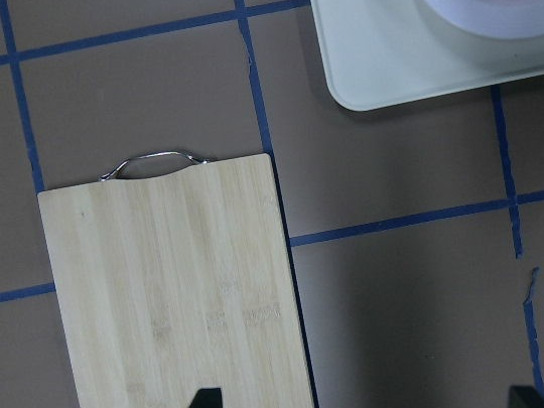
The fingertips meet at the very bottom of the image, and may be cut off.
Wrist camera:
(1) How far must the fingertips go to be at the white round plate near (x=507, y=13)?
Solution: 18 inches away.
